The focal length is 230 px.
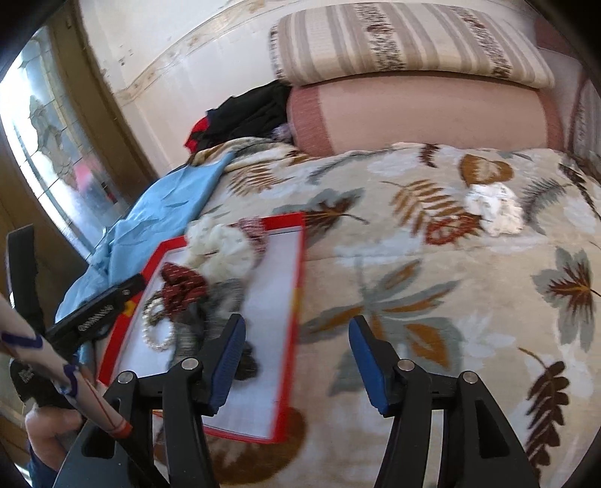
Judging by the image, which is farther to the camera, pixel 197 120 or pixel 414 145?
pixel 197 120

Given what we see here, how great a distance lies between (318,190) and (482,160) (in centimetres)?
33.8

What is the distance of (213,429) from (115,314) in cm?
12.5

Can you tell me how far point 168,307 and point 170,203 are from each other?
410 millimetres

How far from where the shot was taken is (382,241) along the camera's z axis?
0.260 meters

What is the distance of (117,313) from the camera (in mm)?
134

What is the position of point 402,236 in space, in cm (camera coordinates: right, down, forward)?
(12.7, -2.8, 25.7)

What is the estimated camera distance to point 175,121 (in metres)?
0.845

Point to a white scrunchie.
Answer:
[494, 207]

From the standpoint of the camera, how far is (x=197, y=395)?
63 mm

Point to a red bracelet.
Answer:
(449, 227)

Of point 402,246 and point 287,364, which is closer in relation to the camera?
point 287,364

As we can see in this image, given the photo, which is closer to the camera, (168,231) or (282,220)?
(282,220)

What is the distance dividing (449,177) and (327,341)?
32.4 centimetres

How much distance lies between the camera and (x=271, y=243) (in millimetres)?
308

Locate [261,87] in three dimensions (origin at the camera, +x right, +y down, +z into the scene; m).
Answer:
(-0.117, -0.585, 0.619)

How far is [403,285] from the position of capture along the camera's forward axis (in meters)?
0.214

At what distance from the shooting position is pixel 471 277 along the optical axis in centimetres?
18.8

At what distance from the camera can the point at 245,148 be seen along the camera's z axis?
22.47 inches
